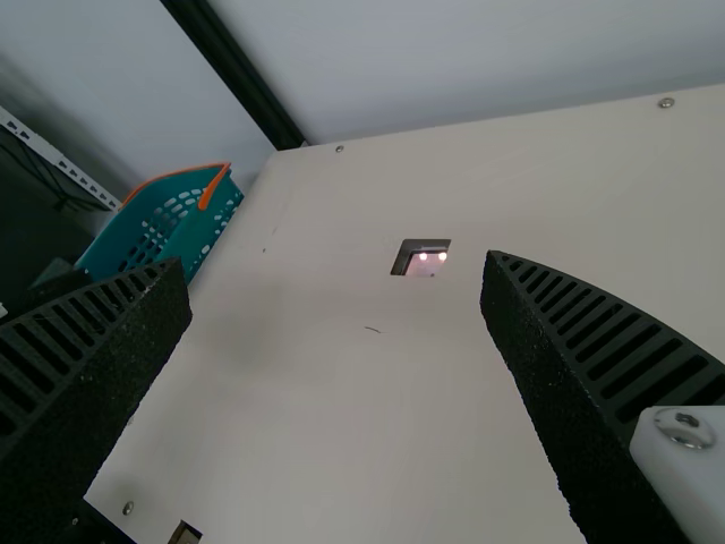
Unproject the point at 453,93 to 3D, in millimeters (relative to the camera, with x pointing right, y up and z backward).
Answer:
(127, 251, -625)

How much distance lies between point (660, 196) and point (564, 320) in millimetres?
398

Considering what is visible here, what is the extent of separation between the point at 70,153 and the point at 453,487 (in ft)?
4.76

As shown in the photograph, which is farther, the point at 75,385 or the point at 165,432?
the point at 165,432

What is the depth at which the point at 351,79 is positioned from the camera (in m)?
0.68

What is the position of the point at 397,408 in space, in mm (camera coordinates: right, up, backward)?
(31, -126, -410)

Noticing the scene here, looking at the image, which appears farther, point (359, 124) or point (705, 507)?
point (359, 124)

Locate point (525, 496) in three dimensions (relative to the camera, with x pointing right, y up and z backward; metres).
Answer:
(0.118, -0.164, -0.322)

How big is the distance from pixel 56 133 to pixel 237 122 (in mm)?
722

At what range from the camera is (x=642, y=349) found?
75 mm

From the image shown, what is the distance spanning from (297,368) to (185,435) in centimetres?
16.2

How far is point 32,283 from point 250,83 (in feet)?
2.63

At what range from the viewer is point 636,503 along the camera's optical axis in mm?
61

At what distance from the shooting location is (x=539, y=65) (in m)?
0.55

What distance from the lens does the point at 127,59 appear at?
2.763ft

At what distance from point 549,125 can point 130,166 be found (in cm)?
112.1

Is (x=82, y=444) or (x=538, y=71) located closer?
(x=82, y=444)

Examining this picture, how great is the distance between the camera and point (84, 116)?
3.593 feet

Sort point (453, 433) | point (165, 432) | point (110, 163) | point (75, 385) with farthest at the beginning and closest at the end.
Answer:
point (110, 163)
point (165, 432)
point (453, 433)
point (75, 385)

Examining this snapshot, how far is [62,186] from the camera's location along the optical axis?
1.19m

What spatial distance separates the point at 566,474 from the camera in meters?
0.08

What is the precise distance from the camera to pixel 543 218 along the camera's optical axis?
450 mm

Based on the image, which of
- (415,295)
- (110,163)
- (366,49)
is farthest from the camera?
(110,163)
